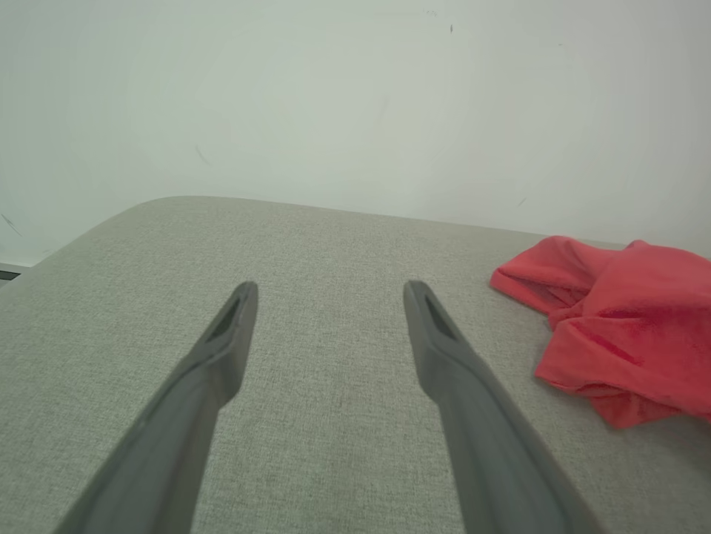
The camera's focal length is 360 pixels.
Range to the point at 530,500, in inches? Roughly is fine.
2
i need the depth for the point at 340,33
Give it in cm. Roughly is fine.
55
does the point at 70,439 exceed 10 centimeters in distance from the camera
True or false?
true
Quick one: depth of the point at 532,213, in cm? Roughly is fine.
66
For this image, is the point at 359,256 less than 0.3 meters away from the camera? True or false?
false
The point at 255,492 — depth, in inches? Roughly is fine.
7
